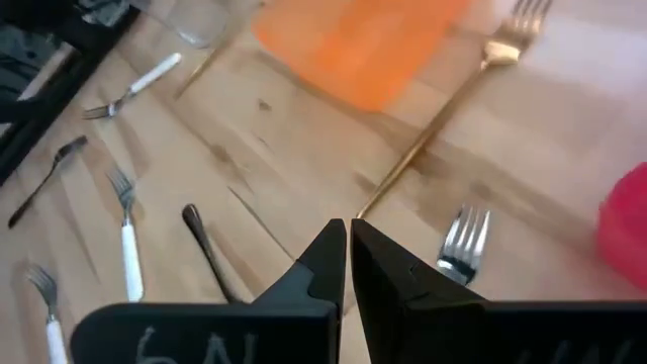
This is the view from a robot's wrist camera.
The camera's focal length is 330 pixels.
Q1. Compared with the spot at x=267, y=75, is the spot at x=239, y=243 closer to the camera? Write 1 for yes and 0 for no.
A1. 1

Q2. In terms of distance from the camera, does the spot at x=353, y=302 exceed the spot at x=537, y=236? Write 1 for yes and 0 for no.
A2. 1

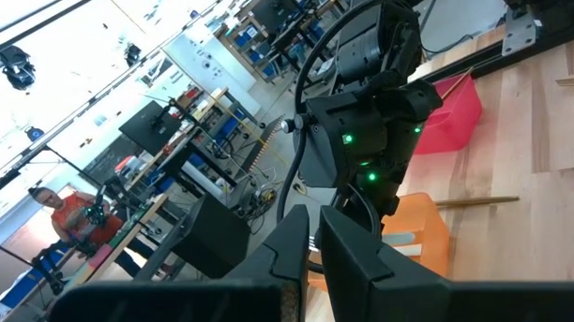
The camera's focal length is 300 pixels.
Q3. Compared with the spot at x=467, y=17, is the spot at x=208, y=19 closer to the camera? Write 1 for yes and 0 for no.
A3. 0

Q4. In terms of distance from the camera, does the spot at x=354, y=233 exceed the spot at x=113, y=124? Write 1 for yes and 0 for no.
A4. 0

